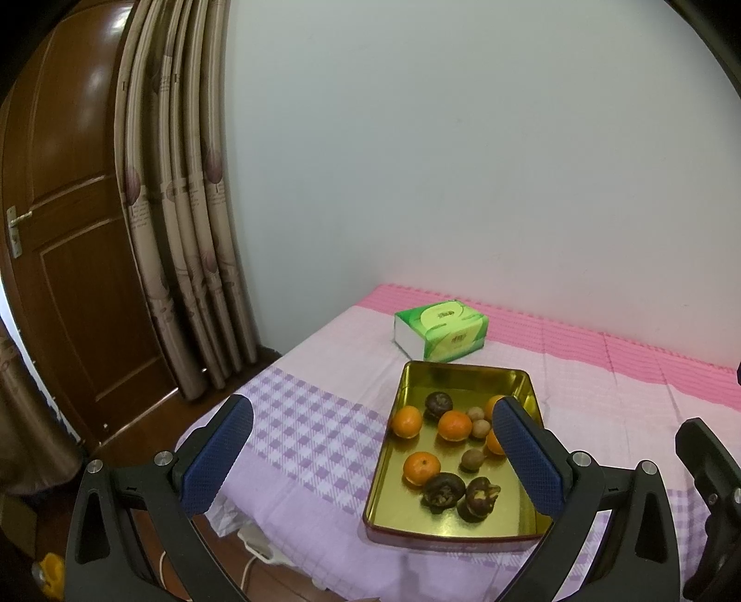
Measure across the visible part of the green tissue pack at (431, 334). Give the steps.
Actual size: about 16.3 cm
Edge pixels: (396, 342), (488, 322)
Size in pixels = sqrt((488 - 396)^2 + (342 - 322)^2) = 94 px
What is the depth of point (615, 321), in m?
0.464
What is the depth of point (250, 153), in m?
0.806
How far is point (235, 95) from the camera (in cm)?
72.5
